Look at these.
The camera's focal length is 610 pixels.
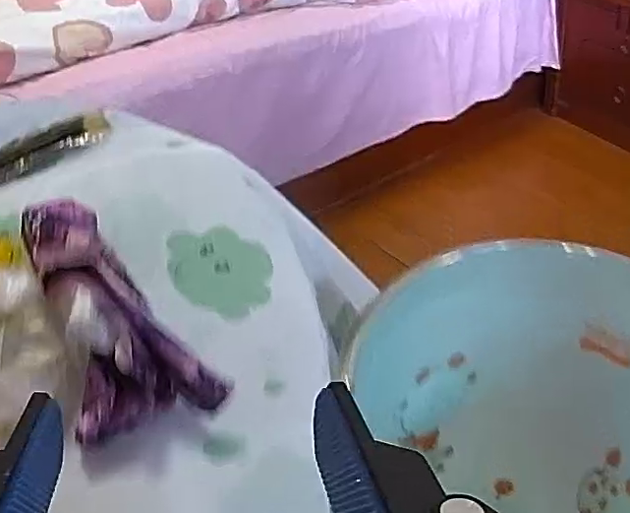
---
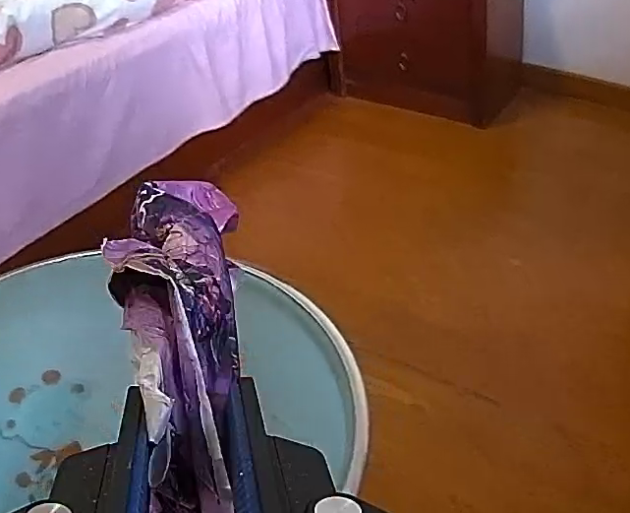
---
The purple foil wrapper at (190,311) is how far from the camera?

about 11.7 centimetres

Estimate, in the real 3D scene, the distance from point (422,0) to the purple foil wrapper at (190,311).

about 169.2 centimetres

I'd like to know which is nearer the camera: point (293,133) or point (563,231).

point (563,231)

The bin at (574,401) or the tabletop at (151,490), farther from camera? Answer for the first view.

the bin

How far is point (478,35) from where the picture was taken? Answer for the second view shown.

about 157.2 centimetres

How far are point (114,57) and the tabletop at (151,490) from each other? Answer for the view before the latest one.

about 94.7 centimetres

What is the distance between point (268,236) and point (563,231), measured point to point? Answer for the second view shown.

about 68.2 centimetres

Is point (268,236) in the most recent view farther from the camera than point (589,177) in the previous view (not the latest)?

no

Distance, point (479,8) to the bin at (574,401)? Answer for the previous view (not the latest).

about 132.8 centimetres

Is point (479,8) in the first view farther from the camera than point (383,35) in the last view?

no

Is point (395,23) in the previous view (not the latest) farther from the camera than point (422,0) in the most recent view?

no

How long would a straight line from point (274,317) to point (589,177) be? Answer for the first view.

about 155.2 centimetres

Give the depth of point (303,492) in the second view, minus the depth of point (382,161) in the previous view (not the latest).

-135.7 centimetres

